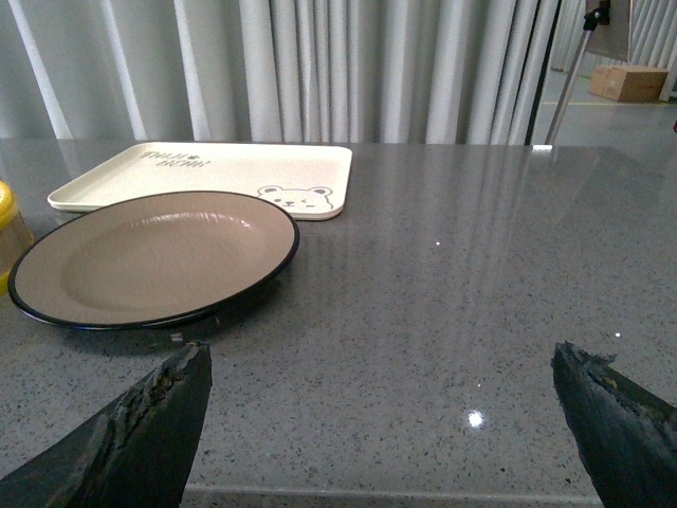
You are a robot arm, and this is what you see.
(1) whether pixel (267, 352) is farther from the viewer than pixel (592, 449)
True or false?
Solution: true
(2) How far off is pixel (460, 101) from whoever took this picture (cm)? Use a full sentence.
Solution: Pixel (460, 101) has a depth from the camera of 78.9 cm.
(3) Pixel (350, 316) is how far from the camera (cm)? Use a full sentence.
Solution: Pixel (350, 316) appears at a camera distance of 34.9 cm.
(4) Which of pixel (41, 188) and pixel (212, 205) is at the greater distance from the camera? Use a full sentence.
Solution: Of the two, pixel (41, 188) and pixel (212, 205), the farther is pixel (41, 188).
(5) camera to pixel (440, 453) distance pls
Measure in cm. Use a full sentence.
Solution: Looking through the camera, pixel (440, 453) is about 23.9 cm away.
